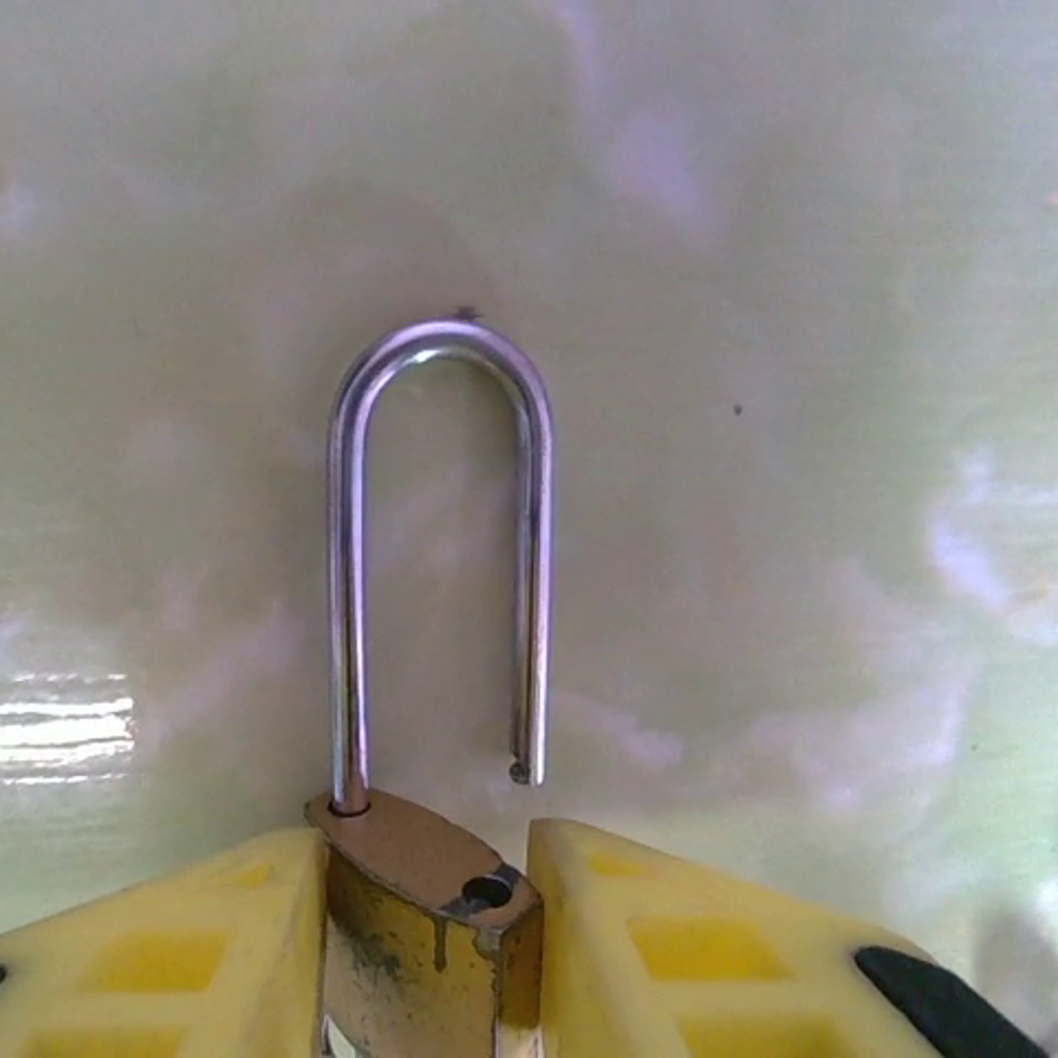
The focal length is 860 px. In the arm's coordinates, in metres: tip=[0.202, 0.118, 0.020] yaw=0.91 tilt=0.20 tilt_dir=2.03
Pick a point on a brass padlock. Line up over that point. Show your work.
Brass padlock: pixel (433, 964)
Where the gripper would land: (427, 866)
Gap right in the picture ≈ -0.001 m
Gap up in the picture ≈ -0.003 m
Picture right, in the arm's axes = (cos(yaw), sin(yaw)) = (cos(0.91), sin(0.91)) = (0.614, 0.790)
Picture up, in the arm's axes = (-sin(yaw), cos(yaw)) = (-0.790, 0.614)
Move = gap right × picture right + gap up × picture up = -0.001 × (0.614, 0.790) + (-0.003) × (-0.790, 0.614) = (0.002, -0.003) m
Goal = tip + move = (0.202, 0.118) + (0.002, -0.003) = (0.204, 0.115) m
Distance to move = √(0.002² + (-0.003)²) = 0.004 m
Already lined up (within 0.02 m)? 0.004 < 0.02, so yes
